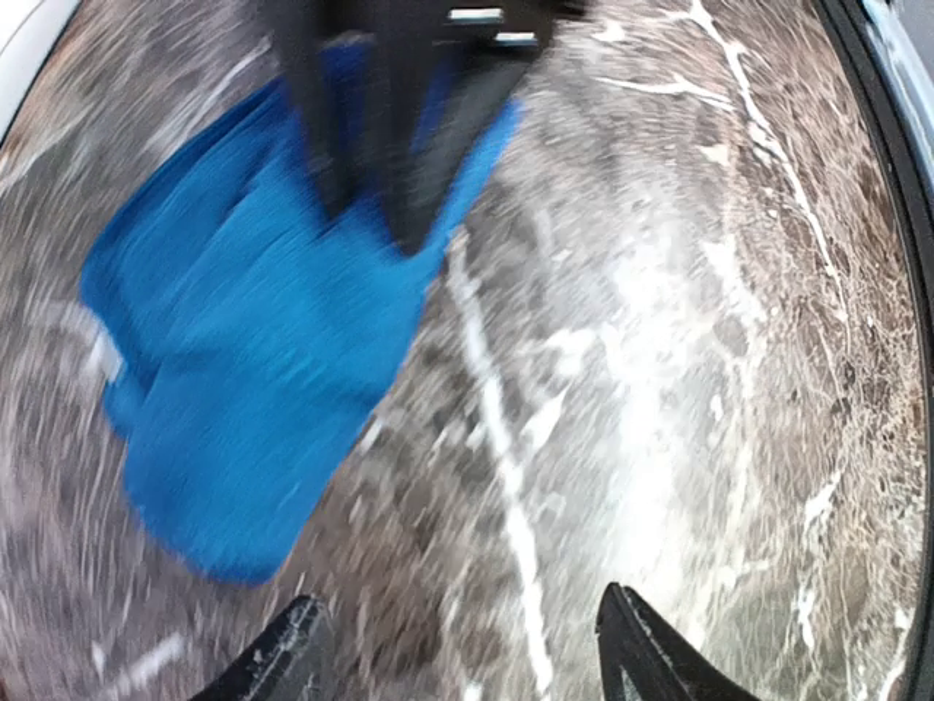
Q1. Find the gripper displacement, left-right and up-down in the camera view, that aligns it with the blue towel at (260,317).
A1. Left 4.8 cm, up 4.9 cm

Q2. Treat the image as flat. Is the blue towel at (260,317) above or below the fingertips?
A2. Above

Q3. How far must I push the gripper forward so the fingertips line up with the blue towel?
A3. 4.2 cm

